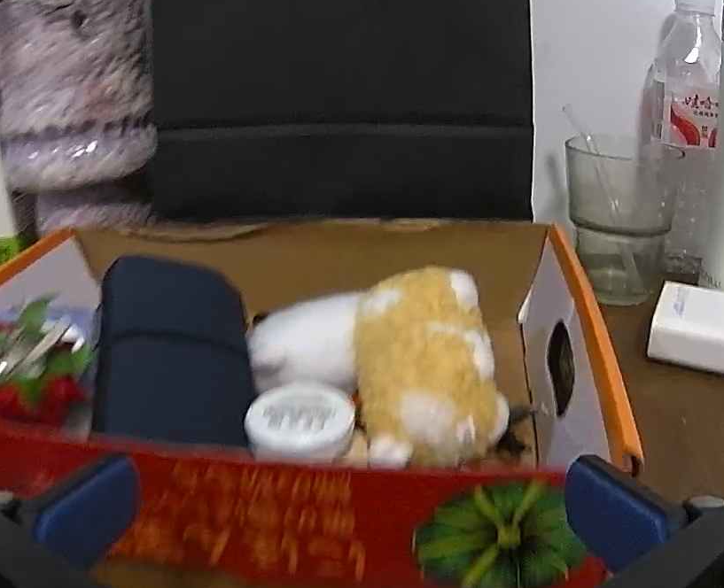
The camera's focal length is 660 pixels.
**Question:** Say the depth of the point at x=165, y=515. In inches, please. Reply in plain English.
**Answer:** The camera is separated from the point at x=165, y=515 by 8.4 inches.

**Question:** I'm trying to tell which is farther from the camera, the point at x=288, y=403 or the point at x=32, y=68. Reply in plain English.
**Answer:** Looking at the point at x=288, y=403 and the point at x=32, y=68, the one further back is the point at x=32, y=68.

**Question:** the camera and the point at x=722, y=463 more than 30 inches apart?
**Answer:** no

